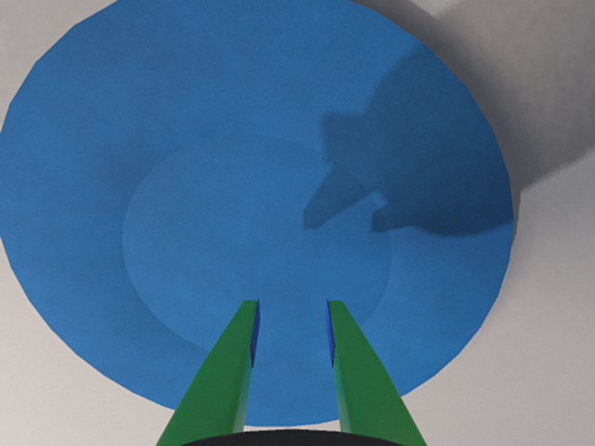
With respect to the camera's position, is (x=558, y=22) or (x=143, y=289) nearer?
(x=558, y=22)

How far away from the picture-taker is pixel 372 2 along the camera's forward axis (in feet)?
0.378

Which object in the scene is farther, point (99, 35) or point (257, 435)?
point (99, 35)

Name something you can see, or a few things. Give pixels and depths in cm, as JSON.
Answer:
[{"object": "plate", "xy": [252, 195], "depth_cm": 14.7}]

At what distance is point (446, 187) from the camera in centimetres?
13.5

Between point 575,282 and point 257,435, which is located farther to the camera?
point 575,282

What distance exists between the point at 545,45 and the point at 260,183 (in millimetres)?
127

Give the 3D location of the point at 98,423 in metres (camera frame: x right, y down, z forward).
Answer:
(-0.157, 0.158, 0.242)

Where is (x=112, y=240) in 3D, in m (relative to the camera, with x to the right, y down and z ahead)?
(-0.096, 0.009, 0.159)

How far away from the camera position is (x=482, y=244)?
146mm

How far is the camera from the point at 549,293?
0.568 ft

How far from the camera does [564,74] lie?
124 millimetres

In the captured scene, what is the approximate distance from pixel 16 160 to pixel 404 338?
211mm

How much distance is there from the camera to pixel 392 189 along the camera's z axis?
14.1 cm

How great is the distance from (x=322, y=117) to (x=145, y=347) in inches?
6.71

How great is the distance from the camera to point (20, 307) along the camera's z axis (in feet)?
0.620

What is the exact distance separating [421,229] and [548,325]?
4.47 inches

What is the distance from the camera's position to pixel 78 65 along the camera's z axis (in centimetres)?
11.5
